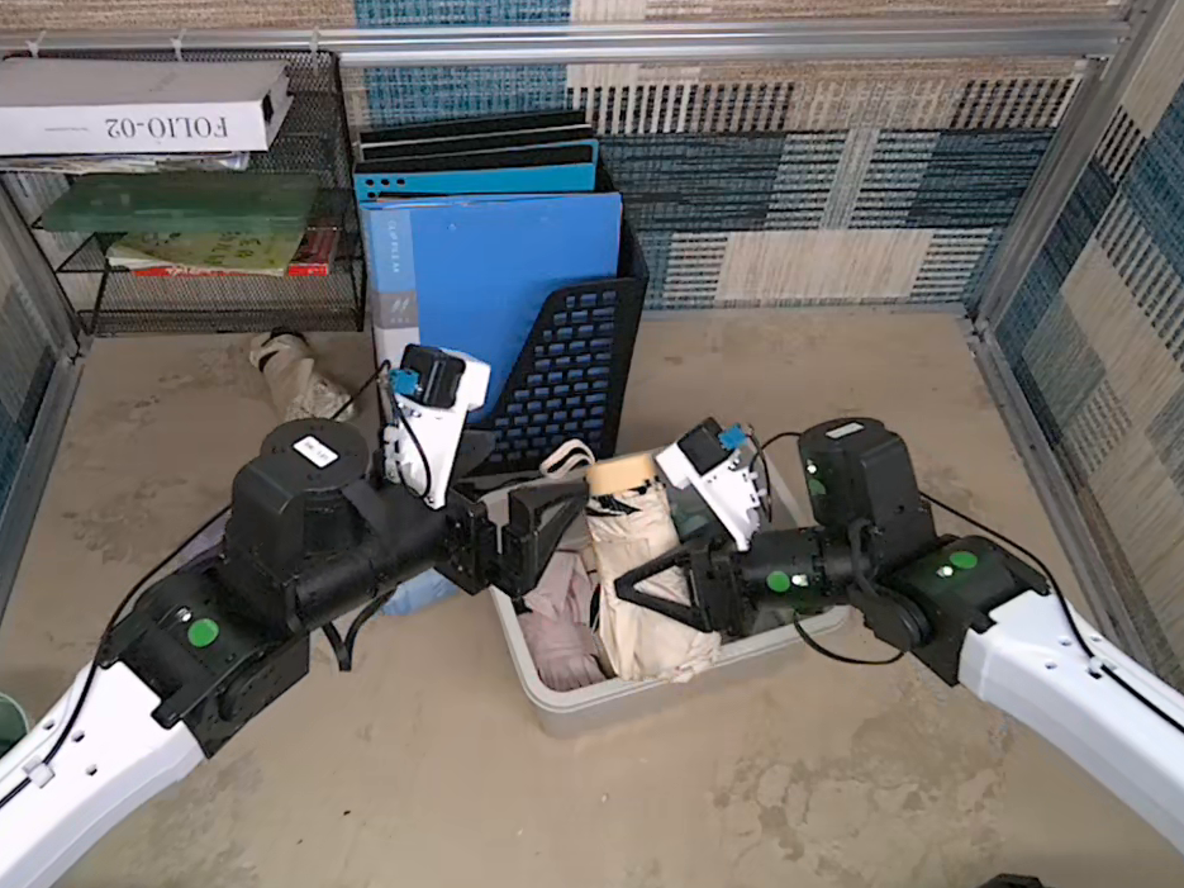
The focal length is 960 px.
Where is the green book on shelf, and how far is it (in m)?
(113, 204), 0.994 m
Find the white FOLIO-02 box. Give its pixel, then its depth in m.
(215, 108), 0.805 m
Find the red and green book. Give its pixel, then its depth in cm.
(310, 253), 103.9 cm
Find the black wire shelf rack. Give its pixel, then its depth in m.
(270, 240), 1.040 m
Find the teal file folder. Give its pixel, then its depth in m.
(569, 166), 0.963 m
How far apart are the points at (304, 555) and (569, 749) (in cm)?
47.4
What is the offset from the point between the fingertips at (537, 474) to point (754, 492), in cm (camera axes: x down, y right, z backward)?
1.5, 15.8, -3.0
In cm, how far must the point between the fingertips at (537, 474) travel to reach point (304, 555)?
20.6
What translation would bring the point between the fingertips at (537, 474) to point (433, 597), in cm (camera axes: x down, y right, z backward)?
14.2, -9.0, -29.7
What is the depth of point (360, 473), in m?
0.49
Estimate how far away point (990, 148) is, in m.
1.09
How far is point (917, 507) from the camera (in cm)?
61.9
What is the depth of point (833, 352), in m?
1.21
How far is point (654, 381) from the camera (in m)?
1.19
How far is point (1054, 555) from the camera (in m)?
1.01
